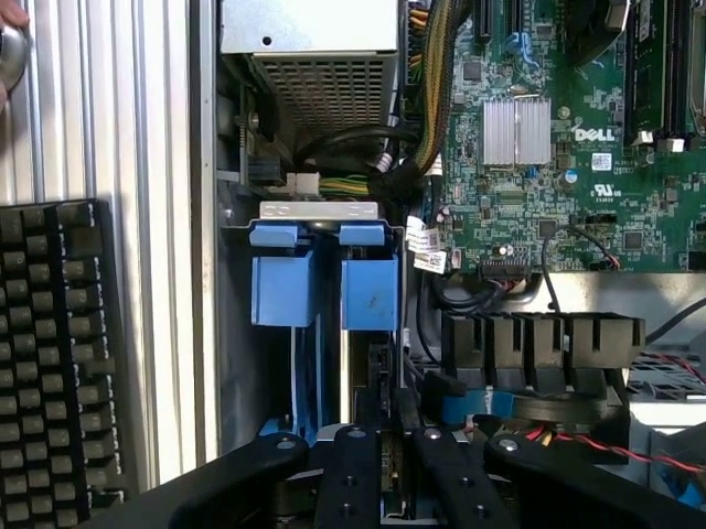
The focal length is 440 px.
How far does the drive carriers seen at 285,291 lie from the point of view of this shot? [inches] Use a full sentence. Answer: Looking through the camera, the drive carriers seen at 285,291 is about 6.5 in away.
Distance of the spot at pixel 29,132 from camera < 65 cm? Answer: yes
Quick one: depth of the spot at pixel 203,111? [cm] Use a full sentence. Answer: The camera is separated from the spot at pixel 203,111 by 14.9 cm.
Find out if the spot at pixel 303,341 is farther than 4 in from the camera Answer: yes
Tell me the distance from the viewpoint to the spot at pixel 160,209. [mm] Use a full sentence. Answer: The spot at pixel 160,209 lies at roughly 329 mm from the camera.
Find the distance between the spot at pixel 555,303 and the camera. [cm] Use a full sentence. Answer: The spot at pixel 555,303 appears at a camera distance of 26.7 cm.
